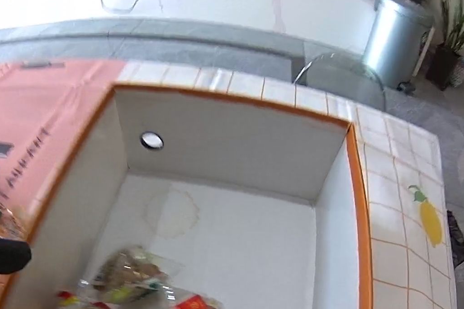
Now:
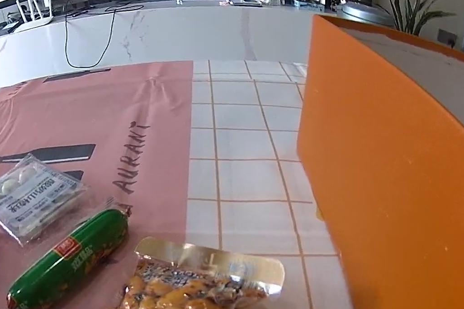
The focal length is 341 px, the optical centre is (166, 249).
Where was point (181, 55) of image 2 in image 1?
[211, 15]
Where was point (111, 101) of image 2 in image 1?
[44, 104]
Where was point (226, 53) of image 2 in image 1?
[256, 19]
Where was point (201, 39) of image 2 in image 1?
[232, 2]
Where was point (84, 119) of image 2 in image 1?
[20, 120]
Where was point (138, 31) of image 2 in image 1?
out of view
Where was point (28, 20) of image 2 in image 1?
out of view
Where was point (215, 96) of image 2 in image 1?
hidden
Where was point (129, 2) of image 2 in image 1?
out of view
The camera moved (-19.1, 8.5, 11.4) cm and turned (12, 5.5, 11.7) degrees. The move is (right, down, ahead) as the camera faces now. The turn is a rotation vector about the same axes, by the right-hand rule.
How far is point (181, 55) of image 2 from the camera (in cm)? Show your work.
Match in image 1: (211, 15)
Lens distortion: too large to triangulate
Depth by eye ≈ 138.4 cm
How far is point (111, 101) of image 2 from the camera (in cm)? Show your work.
Match in image 1: (44, 104)
Lens distortion: too large to triangulate
Depth by eye ≈ 33.4 cm
